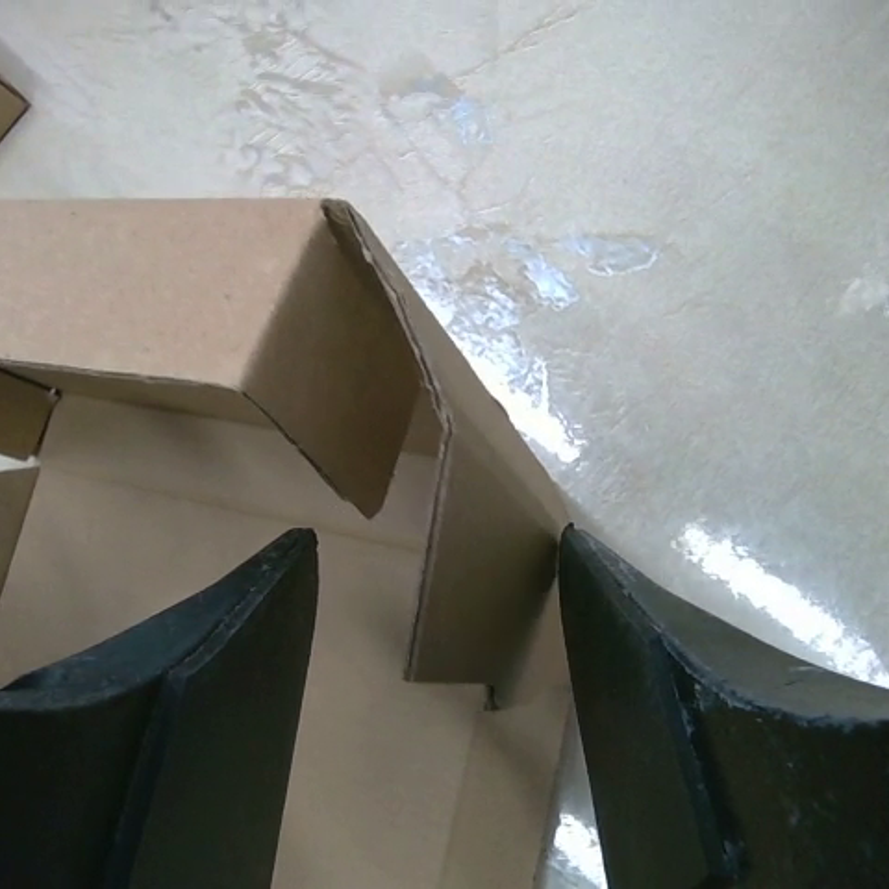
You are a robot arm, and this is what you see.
Is the box located at (217, 375) left or right of the robot hand?
1. left
2. right
Answer:
1.
Please tell me the depth of the box located at (217, 375) as seen from the camera.
1. 9.3 cm
2. 5.5 cm
3. 3.3 cm
Answer:
1.
